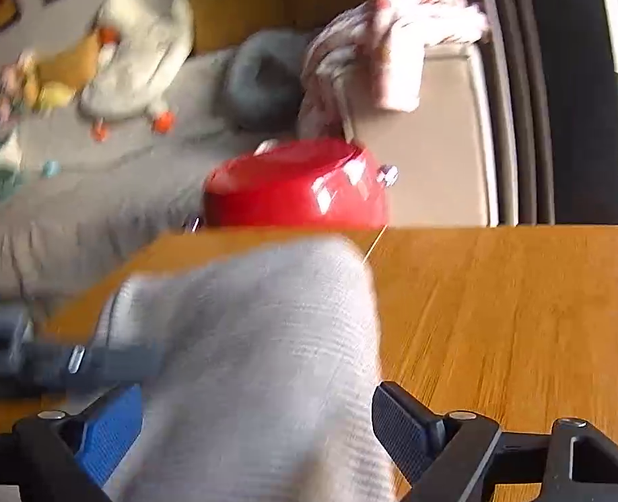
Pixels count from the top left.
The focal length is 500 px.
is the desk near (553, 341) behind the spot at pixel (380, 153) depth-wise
No.
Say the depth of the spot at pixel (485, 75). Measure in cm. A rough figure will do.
92 cm.
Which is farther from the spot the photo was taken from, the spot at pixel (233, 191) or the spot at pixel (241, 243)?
The spot at pixel (233, 191).
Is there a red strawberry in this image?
No.
